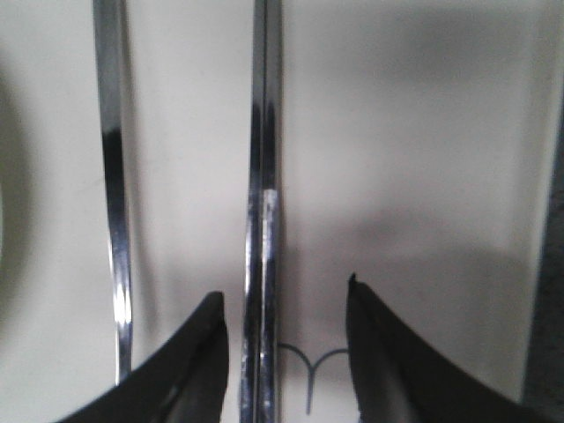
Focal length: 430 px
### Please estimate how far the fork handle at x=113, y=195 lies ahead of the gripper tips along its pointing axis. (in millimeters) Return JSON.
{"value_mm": 39}

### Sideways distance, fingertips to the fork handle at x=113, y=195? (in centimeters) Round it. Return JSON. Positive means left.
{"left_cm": 6}

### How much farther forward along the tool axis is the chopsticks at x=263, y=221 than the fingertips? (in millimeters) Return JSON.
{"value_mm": 33}

